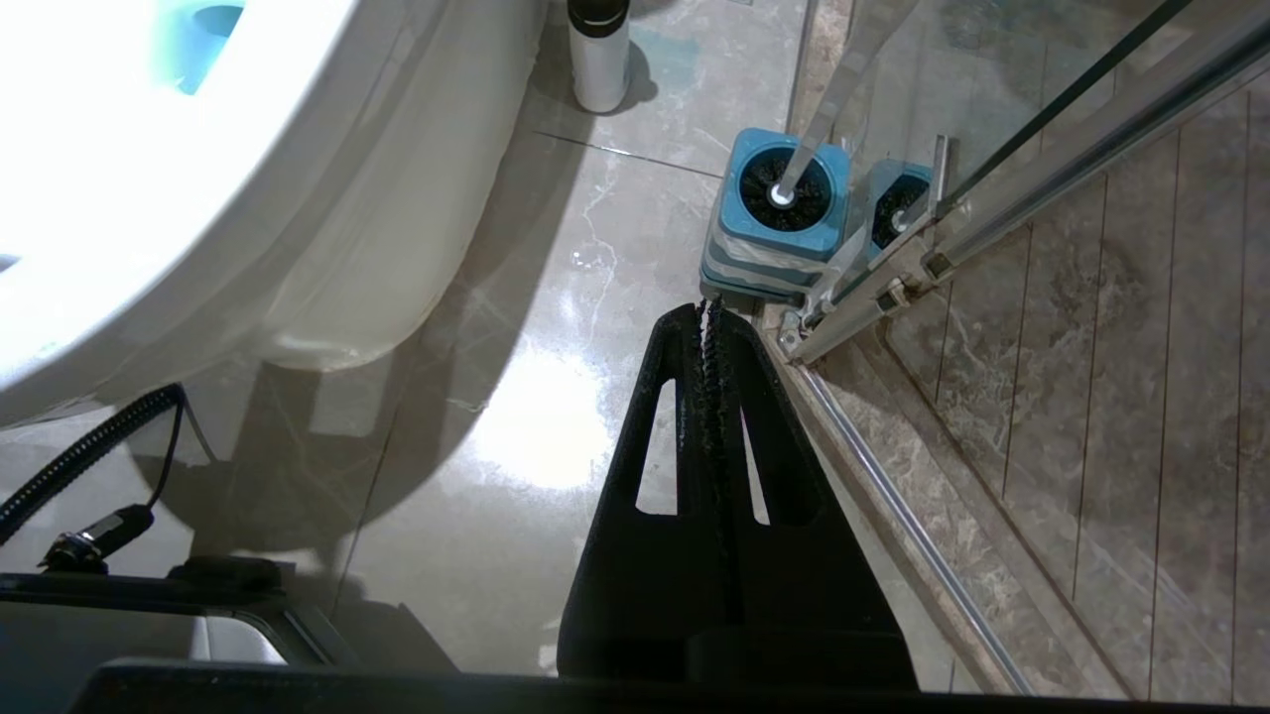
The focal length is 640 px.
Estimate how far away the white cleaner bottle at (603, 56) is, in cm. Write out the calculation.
True span ≈ 5.7 cm
Edges: (571, 56), (628, 56)
Span in pixels = 628 - 571 = 57 px
Depth = focal length × true span / span in pixels = 640 × 5.7 / 57 = 64.0 cm
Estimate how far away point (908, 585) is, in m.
0.630
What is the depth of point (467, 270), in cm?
68.2
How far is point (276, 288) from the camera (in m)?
0.363
